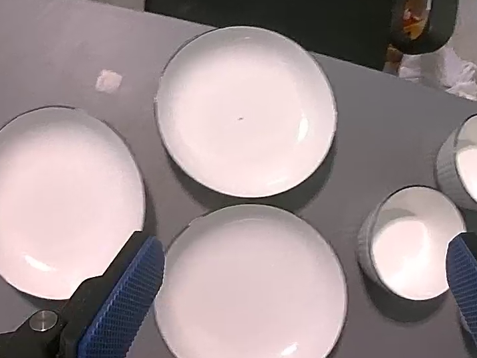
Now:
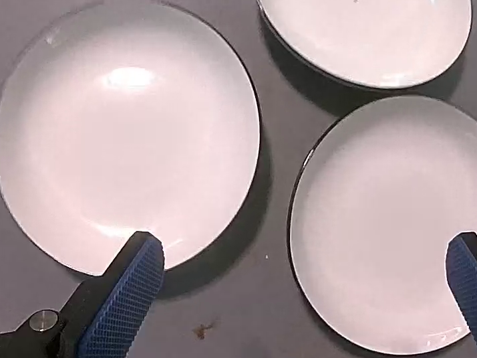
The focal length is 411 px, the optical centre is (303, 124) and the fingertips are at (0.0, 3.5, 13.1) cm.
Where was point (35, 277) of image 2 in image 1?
out of view
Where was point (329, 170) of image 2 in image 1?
[191, 251]
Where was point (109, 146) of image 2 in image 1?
[48, 211]
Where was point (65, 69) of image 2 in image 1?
[23, 151]
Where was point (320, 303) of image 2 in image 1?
[177, 347]
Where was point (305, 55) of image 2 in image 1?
[184, 165]
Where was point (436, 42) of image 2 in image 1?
[294, 160]
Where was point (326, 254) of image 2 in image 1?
[185, 312]
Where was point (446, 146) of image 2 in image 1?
[291, 245]
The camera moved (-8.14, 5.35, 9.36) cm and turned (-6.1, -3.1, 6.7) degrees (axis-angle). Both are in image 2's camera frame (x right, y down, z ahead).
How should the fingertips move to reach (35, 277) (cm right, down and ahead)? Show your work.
Match in image 1: out of view, so can't triangulate
Depth: about 21.2 cm
Right of the camera: about -17.4 cm
Down from the camera: about 9.9 cm
From the fingertips = (right, down, depth) - fingertips = (-17.4, 9.9, 21.2) - (0.0, 3.5, 13.1) = (-17.4, 6.4, 8.1) cm
Would the fingertips close on that exact spot? no
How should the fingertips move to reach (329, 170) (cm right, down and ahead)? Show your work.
Match in image 1: (191, 251)
Lens distortion: too large to triangulate
Depth: about 25.1 cm
Right of the camera = (x - centre x) * depth / focal length = (329 - 303) * 25.1 / 411 = 1.6 cm
Down from the camera = (y - centre y) * depth / focal length = (170 - 124) * 25.1 / 411 = 2.8 cm
From the fingertips = (right, down, depth) - fingertips = (1.6, 2.8, 25.1) - (0.0, 3.5, 13.1) = (1.6, -0.7, 12.0) cm
Would the fingertips close on that exact spot? no
